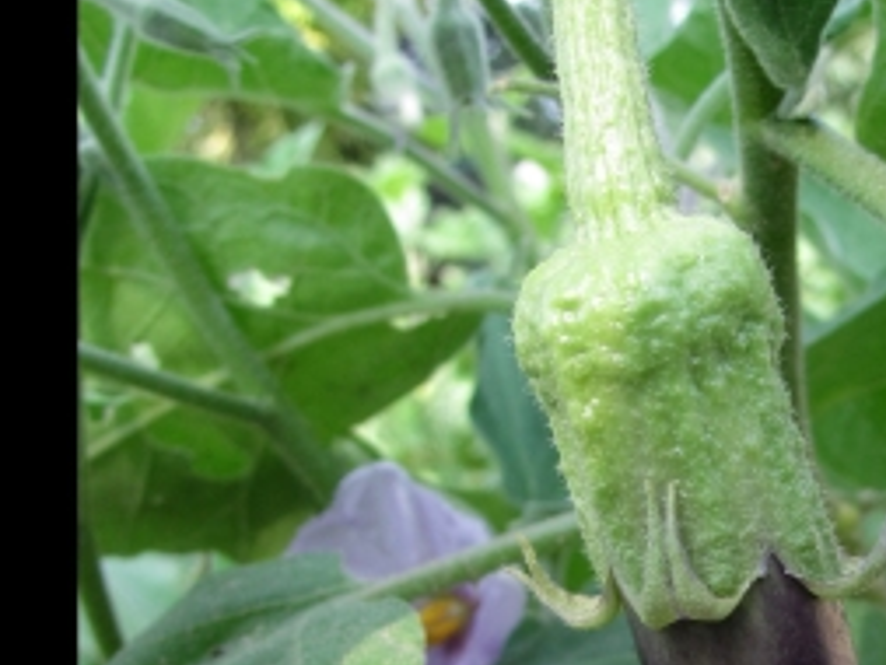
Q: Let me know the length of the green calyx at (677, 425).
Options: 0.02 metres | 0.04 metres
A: 0.04 metres
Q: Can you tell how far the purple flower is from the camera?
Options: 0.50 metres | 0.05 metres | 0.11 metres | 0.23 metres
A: 0.50 metres
